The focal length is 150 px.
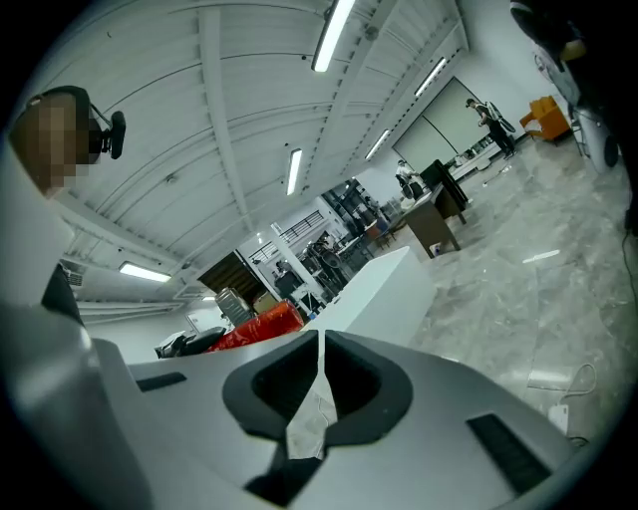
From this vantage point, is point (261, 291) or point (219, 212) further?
point (261, 291)

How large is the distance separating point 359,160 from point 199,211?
4.493 meters

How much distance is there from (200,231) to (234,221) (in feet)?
2.239

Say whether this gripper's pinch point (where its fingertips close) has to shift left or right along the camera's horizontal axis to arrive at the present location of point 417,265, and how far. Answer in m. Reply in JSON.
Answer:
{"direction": "right", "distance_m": 0.910}

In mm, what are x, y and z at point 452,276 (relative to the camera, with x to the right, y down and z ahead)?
(1356, 205, 1270)

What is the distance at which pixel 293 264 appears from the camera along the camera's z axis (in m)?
3.789

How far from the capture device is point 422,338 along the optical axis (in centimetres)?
98.9

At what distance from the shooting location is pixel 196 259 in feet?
9.686

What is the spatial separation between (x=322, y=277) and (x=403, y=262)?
9.012ft

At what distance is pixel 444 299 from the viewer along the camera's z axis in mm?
1132

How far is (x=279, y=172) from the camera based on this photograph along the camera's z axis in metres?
2.751

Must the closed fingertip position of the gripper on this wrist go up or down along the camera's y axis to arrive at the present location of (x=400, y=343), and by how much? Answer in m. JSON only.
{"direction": "down", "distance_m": 0.636}

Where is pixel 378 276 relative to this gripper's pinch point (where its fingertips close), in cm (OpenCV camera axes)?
(52.4, 12.7, 120.8)

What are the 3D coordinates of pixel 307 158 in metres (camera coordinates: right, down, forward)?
(-0.302, -2.134, 2.940)

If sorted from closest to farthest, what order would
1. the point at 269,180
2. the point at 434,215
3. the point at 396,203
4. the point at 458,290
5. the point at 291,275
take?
1. the point at 458,290
2. the point at 434,215
3. the point at 269,180
4. the point at 291,275
5. the point at 396,203

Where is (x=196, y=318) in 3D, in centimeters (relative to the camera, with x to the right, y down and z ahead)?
(-376.9, 186.9, 360.9)

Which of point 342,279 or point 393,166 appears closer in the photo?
point 342,279

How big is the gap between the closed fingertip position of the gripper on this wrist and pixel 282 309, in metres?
0.137

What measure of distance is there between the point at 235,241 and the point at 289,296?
1956mm

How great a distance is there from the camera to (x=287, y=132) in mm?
1952

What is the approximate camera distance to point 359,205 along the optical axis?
4605 mm

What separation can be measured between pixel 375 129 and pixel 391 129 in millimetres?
866

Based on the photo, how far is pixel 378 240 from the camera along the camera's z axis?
446.0 centimetres

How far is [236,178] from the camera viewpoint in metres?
1.877

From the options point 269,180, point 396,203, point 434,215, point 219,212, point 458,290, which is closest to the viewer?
point 458,290

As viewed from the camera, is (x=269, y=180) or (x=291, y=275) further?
(x=291, y=275)

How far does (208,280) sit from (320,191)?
4.060m
